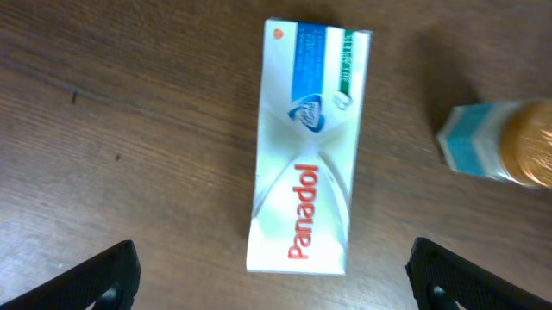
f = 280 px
The estimated distance from the white Panadol box seen at [307, 147] to the small gold-capped bottle seen at [505, 147] is 9.1 cm.
The longest visible dimension of the white Panadol box seen at [307, 147] is 12.2 cm.
Width-wise, the white Panadol box seen at [307, 147] comes in at 4.9 cm.
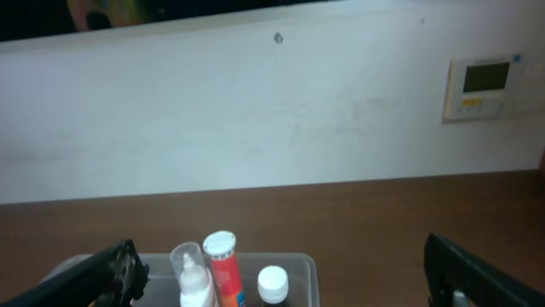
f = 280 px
The estimated distance from the bottles seen at [223, 269] to the small wall panel seen at [482, 87] is 60.2 cm.
Width-wise, the small wall panel seen at [482, 87] comes in at 13.3 cm.
